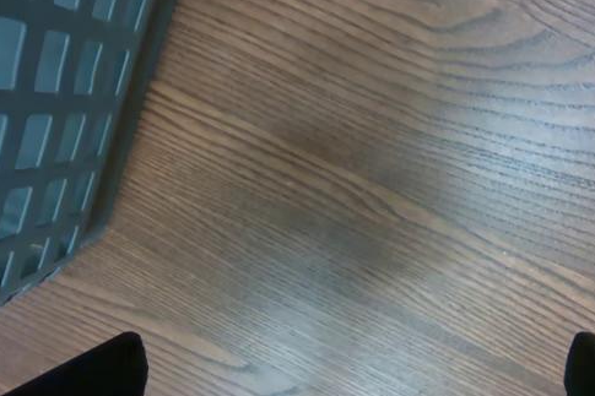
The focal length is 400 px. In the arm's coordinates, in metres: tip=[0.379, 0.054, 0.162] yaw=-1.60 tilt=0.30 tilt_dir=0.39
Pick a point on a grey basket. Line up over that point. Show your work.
Grey basket: pixel (58, 49)
Spot straight below the gripper: (382, 220)
Offset right in the picture ~ -0.134 m
Offset up in the picture ~ 0.087 m
Picture right, in the arm's axes = (cos(yaw), sin(yaw)) = (cos(-1.60), sin(-1.60)) = (-0.029, -1.000)
Picture up, in the arm's axes = (-sin(yaw), cos(yaw)) = (1.000, -0.029)
Move = offset right * picture right + offset up * picture up = -0.134 * (-0.029, -1.000) + 0.087 * (1.000, -0.029) = (0.091, 0.131) m
Target = tip + move = (0.379, 0.054) + (0.091, 0.131) = (0.470, 0.185) m
Distance to move = sqrt(0.091**2 + 0.131**2) = 0.160 m
Lined up before moving (within 0.02 m)? 0.160 >= 0.02, so no
